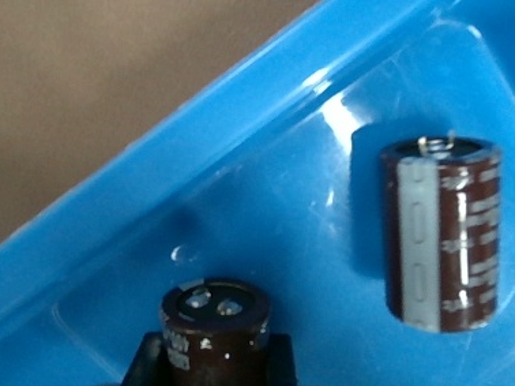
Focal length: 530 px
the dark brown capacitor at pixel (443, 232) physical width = 2.6 centimetres
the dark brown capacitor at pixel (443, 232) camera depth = 12.3 centimetres
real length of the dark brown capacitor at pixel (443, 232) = 4.9 centimetres
